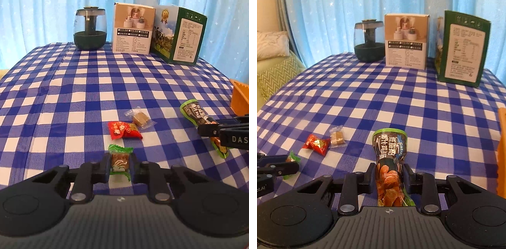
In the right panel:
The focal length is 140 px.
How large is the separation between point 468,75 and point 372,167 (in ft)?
1.171

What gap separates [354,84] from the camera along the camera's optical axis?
36.9 centimetres

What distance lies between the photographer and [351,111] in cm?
28.6

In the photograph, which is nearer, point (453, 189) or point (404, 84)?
point (453, 189)

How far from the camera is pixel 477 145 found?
0.663 ft

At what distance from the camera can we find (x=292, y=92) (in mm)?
383

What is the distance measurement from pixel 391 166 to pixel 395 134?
4.4 cm

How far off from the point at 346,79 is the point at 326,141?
23.8 centimetres

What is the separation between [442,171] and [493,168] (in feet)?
0.297

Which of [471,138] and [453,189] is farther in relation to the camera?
[471,138]

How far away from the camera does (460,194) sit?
0.060 meters

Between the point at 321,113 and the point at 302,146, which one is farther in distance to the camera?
the point at 321,113

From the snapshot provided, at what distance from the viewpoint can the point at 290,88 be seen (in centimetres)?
40.9

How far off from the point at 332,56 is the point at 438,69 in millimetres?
531

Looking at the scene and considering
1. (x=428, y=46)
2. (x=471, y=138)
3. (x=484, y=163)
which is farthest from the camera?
(x=428, y=46)

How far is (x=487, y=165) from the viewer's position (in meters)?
0.172

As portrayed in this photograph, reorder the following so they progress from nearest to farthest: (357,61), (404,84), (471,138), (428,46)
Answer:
(471,138)
(404,84)
(428,46)
(357,61)

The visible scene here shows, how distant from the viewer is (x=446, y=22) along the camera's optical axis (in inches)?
9.70

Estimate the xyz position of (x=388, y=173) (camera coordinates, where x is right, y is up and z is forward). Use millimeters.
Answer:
(6, -43, 122)

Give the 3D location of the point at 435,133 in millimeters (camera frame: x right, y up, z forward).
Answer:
(91, -14, 229)

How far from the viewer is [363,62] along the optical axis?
49.9 centimetres

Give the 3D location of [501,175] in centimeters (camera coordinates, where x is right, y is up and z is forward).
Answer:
(16.0, -6.6, 13.2)

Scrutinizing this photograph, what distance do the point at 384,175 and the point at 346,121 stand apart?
6.60 inches
